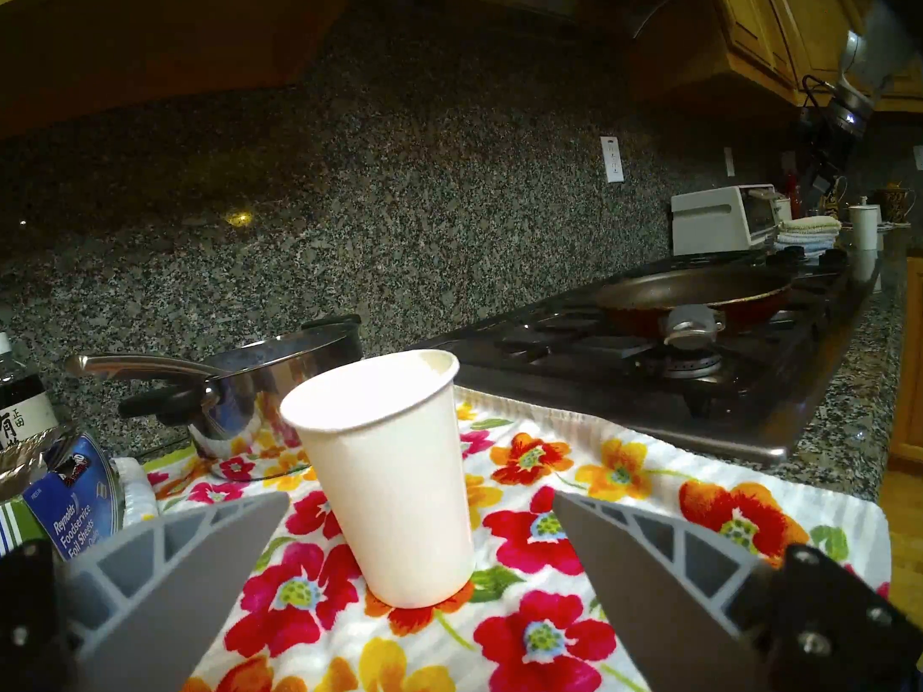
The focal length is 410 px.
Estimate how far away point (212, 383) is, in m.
0.326
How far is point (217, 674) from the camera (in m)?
0.168
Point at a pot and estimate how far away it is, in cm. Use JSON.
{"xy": [225, 398], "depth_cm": 33.4}
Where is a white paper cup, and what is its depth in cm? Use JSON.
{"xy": [375, 422], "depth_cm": 14.8}
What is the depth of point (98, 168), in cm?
45.1
